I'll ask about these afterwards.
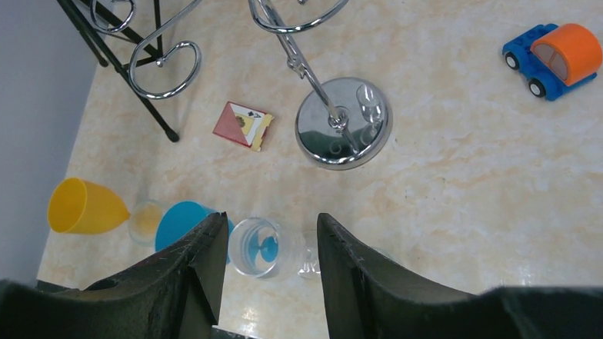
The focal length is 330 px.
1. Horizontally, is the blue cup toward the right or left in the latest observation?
left
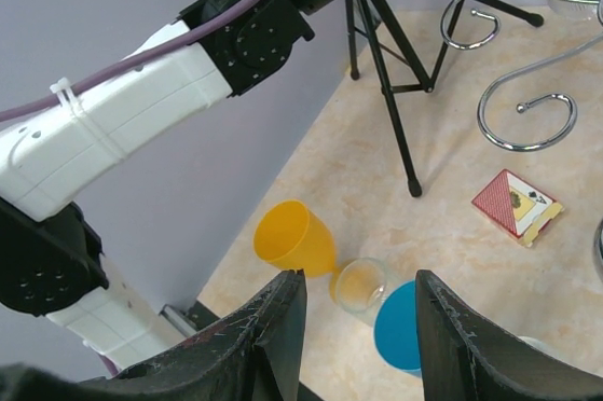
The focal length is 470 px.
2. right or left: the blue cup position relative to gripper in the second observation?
right
